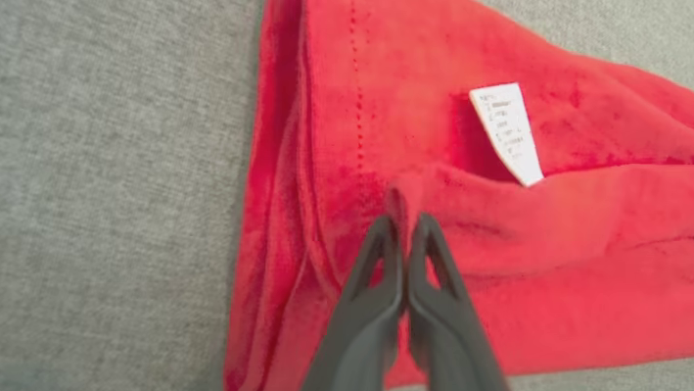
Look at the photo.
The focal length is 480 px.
Please tell me the depth of the spot at pixel <203, 303> as seen from the camera. Reply in plain English. -> The spot at pixel <203, 303> sits about 11.2 centimetres away.
delta depth the spot at pixel <651, 199> vs the spot at pixel <152, 296>? Reply in plain English. -> It's 6.3 centimetres farther away.
How far does the spot at pixel <75, 183> lie from the point of view of this shot? Reply in plain English. -> It's 10.2 centimetres away.
How far does the spot at pixel <236, 372> lie from the point of view of this shot? Reply in plain English. -> Roughly 11.3 centimetres.
Who is nearer to the camera, the spot at pixel <509, 232> or the spot at pixel <105, 71>? Reply in plain English. -> Going with the spot at pixel <105, 71>.
